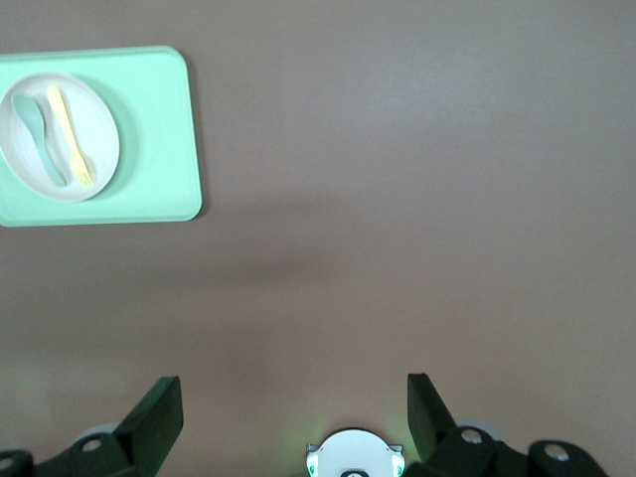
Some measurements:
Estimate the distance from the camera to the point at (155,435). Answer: 124 millimetres
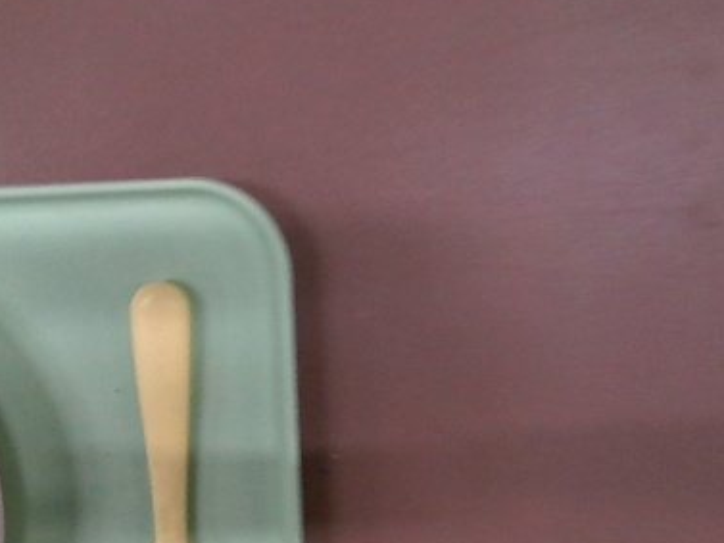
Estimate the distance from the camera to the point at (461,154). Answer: 259 millimetres
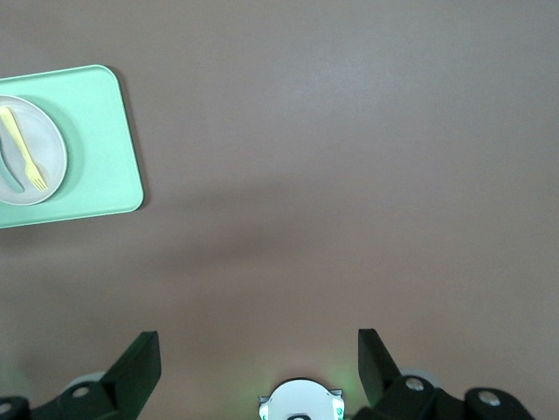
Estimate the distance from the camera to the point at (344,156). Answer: 614 millimetres
